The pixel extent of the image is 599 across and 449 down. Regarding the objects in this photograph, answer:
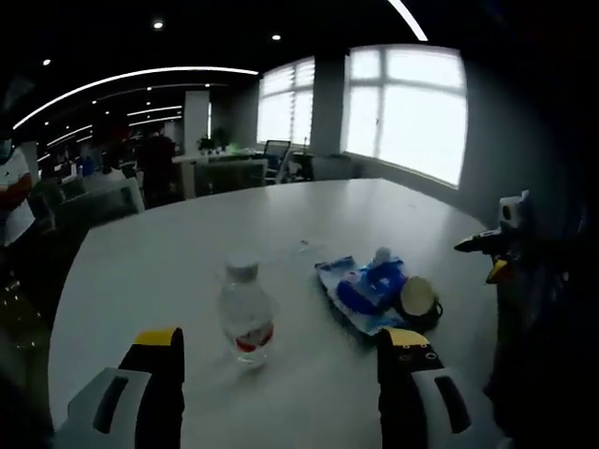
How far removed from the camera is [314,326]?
30.1 cm

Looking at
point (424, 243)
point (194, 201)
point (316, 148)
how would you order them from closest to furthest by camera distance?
point (424, 243) → point (194, 201) → point (316, 148)

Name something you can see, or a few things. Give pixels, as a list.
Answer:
- water bottle (245, 313)

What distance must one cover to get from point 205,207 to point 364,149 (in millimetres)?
2267

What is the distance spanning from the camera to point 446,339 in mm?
244

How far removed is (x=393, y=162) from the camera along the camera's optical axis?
6.621 ft

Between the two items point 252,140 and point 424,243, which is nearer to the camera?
point 424,243

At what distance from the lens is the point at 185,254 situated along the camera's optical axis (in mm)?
458

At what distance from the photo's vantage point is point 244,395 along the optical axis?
0.640 feet

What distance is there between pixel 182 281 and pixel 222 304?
0.891 feet

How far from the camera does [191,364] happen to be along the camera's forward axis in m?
0.223

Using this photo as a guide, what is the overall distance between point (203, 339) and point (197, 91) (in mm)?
5607

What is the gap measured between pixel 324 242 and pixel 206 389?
434 millimetres

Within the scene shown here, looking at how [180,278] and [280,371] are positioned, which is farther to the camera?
[180,278]

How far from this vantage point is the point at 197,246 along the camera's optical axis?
49.1 centimetres

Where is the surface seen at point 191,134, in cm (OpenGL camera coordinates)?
(-255.9, 261.0, -413.0)

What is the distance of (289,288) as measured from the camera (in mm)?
378

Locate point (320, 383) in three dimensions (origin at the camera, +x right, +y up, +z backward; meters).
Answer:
(0.040, -0.201, -0.216)
